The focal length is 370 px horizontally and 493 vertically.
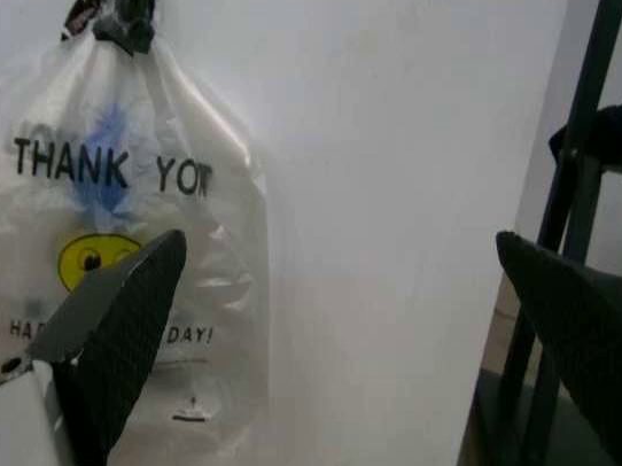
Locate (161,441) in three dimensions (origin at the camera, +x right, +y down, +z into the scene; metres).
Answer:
(-0.169, 0.176, 0.414)

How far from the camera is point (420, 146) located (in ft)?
1.543

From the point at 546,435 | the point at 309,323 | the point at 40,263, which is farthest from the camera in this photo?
the point at 546,435

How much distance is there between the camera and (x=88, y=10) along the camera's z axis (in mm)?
406

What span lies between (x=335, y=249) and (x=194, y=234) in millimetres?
175

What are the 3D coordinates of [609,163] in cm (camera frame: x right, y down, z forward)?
(58.6, -10.2, 74.3)

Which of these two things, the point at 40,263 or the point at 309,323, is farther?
the point at 309,323

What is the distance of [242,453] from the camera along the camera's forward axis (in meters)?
0.507

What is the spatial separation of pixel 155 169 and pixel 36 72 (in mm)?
165

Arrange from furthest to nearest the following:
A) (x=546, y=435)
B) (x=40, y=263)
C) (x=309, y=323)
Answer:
(x=546, y=435)
(x=309, y=323)
(x=40, y=263)

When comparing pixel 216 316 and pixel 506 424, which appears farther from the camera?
pixel 506 424

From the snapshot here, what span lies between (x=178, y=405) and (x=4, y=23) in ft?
1.226

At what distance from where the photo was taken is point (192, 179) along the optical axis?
394 millimetres

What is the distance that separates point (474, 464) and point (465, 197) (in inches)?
24.62

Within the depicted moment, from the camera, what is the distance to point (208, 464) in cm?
45.3

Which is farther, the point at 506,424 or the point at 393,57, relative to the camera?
the point at 506,424

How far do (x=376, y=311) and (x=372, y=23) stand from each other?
26.9 cm

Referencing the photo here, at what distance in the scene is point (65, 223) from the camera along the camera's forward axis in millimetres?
387

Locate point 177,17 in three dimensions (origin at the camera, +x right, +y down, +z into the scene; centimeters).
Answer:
(-15.2, -18.3, 41.8)

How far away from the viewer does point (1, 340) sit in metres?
0.393

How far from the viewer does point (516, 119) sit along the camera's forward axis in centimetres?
48.1

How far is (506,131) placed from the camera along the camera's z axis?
0.481 metres

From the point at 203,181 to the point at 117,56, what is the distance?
5.19 inches
